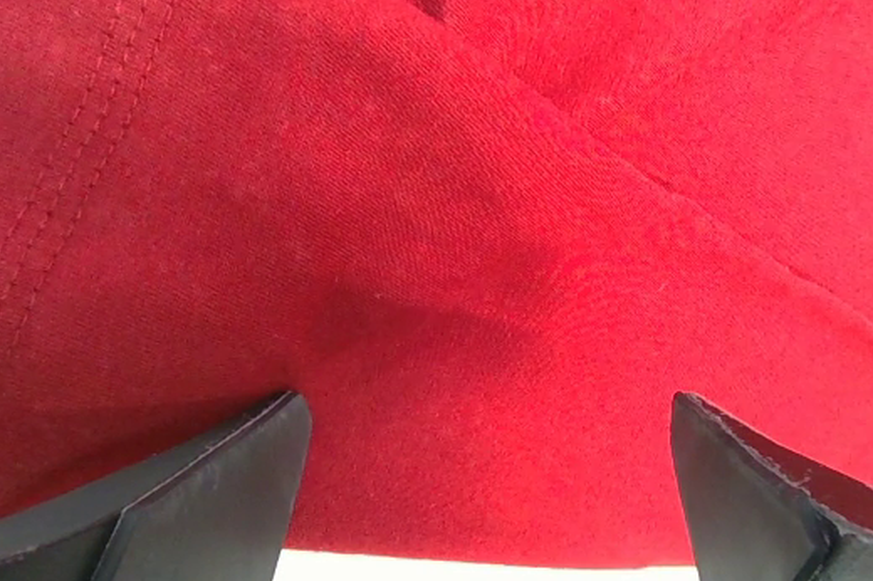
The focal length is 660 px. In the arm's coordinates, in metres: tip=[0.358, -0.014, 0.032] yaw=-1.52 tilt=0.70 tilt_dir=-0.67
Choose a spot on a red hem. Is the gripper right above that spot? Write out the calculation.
Red hem: at (475, 393)
Going straight down, the gripper lands at: (457, 379)
Offset right in the picture ≈ 0.005 m
Offset up in the picture ≈ -0.005 m
Picture right, in the arm's axes = (cos(yaw), sin(yaw)) = (cos(-1.52), sin(-1.52)) = (0.051, -0.999)
Picture up, in the arm's axes = (-sin(yaw), cos(yaw)) = (0.999, 0.051)
Move = offset right × picture right + offset up × picture up = 0.005 × (0.051, -0.999) + (-0.005) × (0.999, 0.051) = (-0.005, -0.005) m
Goal = tip + move = (0.358, -0.014) + (-0.005, -0.005) = (0.353, -0.019) m
Length of the move = √((-0.005)² + (-0.005)²) = 0.007 m
Lined up (within 0.02 m)? 0.007 < 0.02, so yes
